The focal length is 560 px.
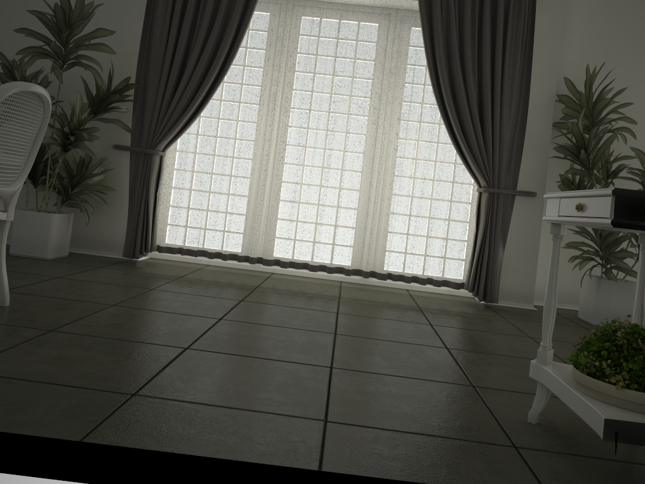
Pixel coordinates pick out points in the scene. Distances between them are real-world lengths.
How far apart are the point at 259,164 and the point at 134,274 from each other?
1544 mm

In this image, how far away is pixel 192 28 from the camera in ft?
15.1

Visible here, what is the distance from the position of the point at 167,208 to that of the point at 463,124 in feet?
8.39

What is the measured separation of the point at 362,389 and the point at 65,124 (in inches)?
131

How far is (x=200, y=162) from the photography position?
15.7ft

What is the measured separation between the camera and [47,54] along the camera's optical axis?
4120mm

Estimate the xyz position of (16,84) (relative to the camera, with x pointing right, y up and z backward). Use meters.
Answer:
(-1.32, 0.68, -2.37)

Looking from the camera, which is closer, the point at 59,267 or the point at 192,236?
the point at 59,267

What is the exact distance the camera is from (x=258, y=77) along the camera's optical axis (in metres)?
4.72

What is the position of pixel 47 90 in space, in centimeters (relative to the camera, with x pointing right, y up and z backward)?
(-243, 133, -485)

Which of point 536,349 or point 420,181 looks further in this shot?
point 420,181

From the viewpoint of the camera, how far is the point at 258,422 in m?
1.74

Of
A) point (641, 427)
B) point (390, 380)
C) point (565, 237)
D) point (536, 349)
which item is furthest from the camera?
point (565, 237)

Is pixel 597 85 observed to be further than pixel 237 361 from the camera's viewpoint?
Yes

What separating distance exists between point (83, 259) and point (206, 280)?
44.1 inches

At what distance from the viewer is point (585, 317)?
4.43 metres

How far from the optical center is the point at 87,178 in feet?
15.2

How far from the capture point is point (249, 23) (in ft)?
14.8

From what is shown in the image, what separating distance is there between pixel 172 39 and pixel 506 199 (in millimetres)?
3042

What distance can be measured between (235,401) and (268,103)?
333 cm

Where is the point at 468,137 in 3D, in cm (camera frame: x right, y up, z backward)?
(116, 83, -442)

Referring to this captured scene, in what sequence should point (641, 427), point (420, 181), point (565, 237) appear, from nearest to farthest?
point (641, 427) < point (420, 181) < point (565, 237)

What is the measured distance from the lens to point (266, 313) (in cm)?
331
